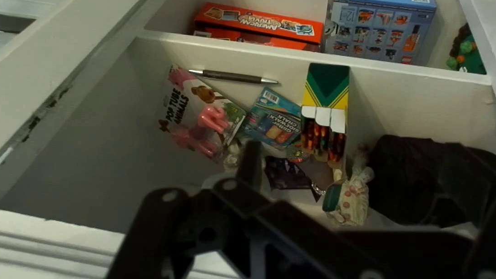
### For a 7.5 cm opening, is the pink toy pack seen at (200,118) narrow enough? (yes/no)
no

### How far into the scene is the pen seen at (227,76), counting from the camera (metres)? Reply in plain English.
Looking through the camera, the pen seen at (227,76) is about 0.500 m away.

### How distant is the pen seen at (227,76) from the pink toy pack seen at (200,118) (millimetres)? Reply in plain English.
Measured in 3D, the distance from the pink toy pack seen at (200,118) to the pen seen at (227,76) is 84 mm.

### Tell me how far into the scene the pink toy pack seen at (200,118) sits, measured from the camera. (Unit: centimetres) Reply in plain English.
The distance from the camera to the pink toy pack seen at (200,118) is 52.9 cm.

